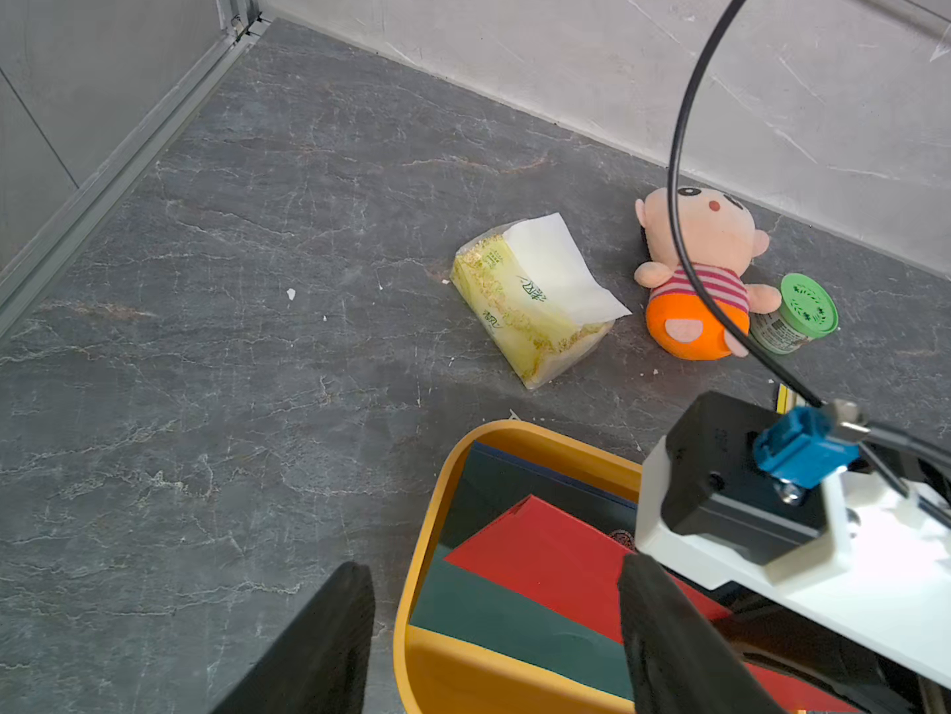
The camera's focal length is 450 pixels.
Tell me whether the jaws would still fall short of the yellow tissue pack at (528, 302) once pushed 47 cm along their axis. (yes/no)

No.

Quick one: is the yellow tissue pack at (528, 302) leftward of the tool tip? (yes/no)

No.

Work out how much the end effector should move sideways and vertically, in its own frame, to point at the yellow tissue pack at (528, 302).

2.6 cm to the right, 5.2 cm down.

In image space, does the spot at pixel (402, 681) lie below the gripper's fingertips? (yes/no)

Yes.

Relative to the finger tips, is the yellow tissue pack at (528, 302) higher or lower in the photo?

Higher.

